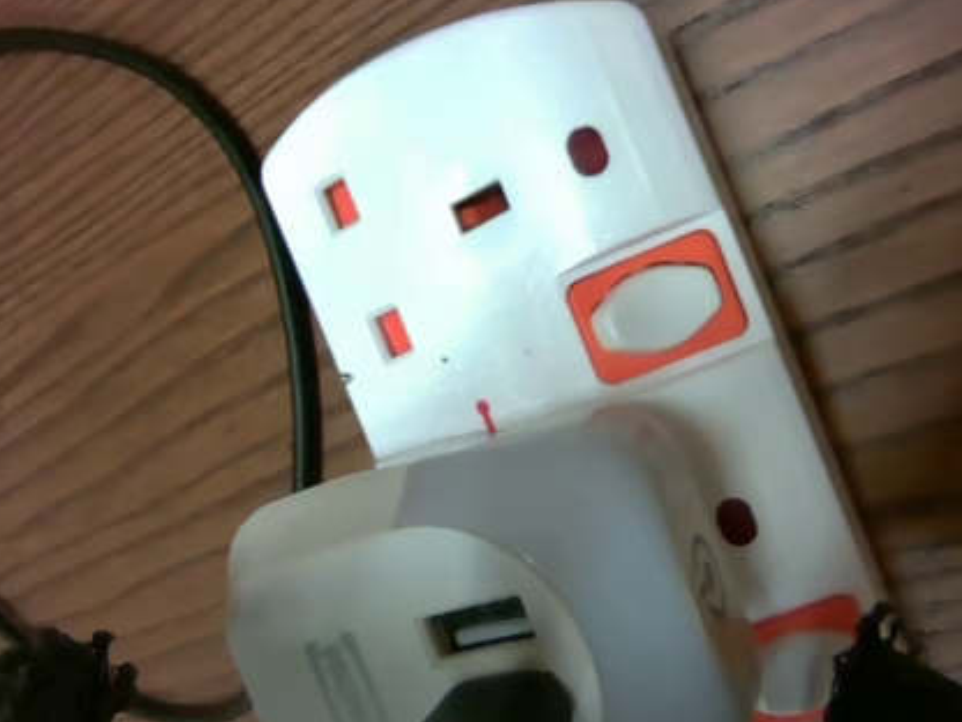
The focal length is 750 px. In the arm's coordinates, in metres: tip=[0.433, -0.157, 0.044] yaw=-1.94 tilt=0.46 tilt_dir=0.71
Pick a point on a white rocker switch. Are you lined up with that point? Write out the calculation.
White rocker switch: at (660, 306)
Going straight down, the gripper lands at: (472, 676)
Offset right in the image ≈ 0.016 m
Offset up in the image ≈ 0.045 m
Image right, in the arm's axes = (cos(yaw), sin(yaw)) = (cos(-1.94), sin(-1.94)) = (-0.361, -0.933)
Image up, in the arm's axes = (-sin(yaw), cos(yaw)) = (0.933, -0.361)
Move = offset right × image right + offset up × image up = 0.016 × (-0.361, -0.933) + 0.045 × (0.933, -0.361) = (0.036, -0.031) m
New position = tip + move = (0.433, -0.157) + (0.036, -0.031) = (0.469, -0.188) m
Distance to move = √(0.036² + (-0.031)²) = 0.048 m
Lined up (within 0.02 m)? 0.048 ≥ 0.02, so no
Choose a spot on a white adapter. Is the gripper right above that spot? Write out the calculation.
White adapter: at (438, 570)
Going straight down, the gripper lands at: (472, 676)
Offset right in the image ≈ -0.001 m
Offset up in the image ≈ 0.018 m
Image right, in the arm's axes = (cos(yaw), sin(yaw)) = (cos(-1.94), sin(-1.94)) = (-0.361, -0.933)
Image up, in the arm's axes = (-sin(yaw), cos(yaw)) = (0.933, -0.361)
Move = offset right × image right + offset up × image up = -0.001 × (-0.361, -0.933) + 0.018 × (0.933, -0.361) = (0.017, -0.006) m
New position = tip + move = (0.433, -0.157) + (0.017, -0.006) = (0.450, -0.163) m
Distance to move = √(0.017² + (-0.006)²) = 0.018 m
Lined up (within 0.02 m)? 0.018 < 0.02, so yes
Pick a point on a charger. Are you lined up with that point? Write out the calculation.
Charger: at (644, 568)
Going straight down, the gripper lands at: (472, 676)
Offset right in the image ≈ 0.021 m
Offset up in the image ≈ 0.021 m
Image right, in the arm's axes = (cos(yaw), sin(yaw)) = (cos(-1.94), sin(-1.94)) = (-0.361, -0.933)
Image up, in the arm's axes = (-sin(yaw), cos(yaw)) = (0.933, -0.361)
Move = offset right × image right + offset up × image up = 0.021 × (-0.361, -0.933) + 0.021 × (0.933, -0.361) = (0.012, -0.027) m
New position = tip + move = (0.433, -0.157) + (0.012, -0.027) = (0.445, -0.184) m
Distance to move = √(0.012² + (-0.027)²) = 0.030 m
Lined up (within 0.02 m)? 0.030 ≥ 0.02, so no
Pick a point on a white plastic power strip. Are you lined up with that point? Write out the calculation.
White plastic power strip: at (505, 246)
Going straight down, the gripper lands at: (472, 676)
Offset right in the image ≈ -0.007 m, ignoring height (the point only appears right of the landing spot because of the viewpoint)
Offset up in the image ≈ 0.053 m
Image right, in the arm's axes = (cos(yaw), sin(yaw)) = (cos(-1.94), sin(-1.94)) = (-0.361, -0.933)
Image up, in the arm's axes = (-sin(yaw), cos(yaw)) = (0.933, -0.361)
Move = offset right × image right + offset up × image up = -0.007 × (-0.361, -0.933) + 0.053 × (0.933, -0.361) = (0.052, -0.013) m
New position = tip + move = (0.433, -0.157) + (0.052, -0.013) = (0.485, -0.170) m
Distance to move = √(0.052² + (-0.013)²) = 0.054 m
Lined up (within 0.02 m)? 0.054 ≥ 0.02, so no
